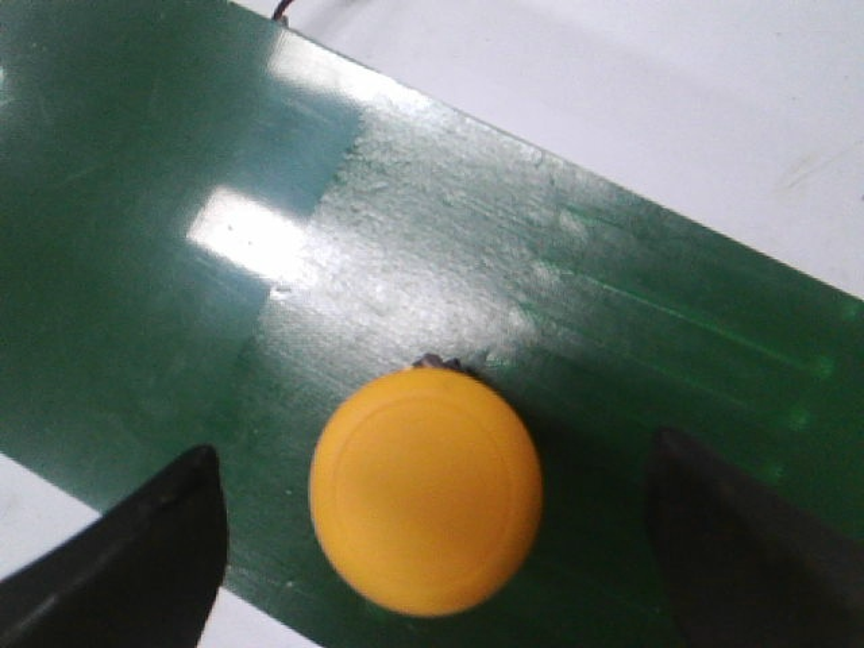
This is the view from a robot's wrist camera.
**Tell me if the yellow cap at <427, 492> would slide into a 20 millimetres opening without touching the sides.**
no

**Camera-to-yellow cap at <427, 492> range? A rough figure will do. Spell it out.**
one hundred nine millimetres

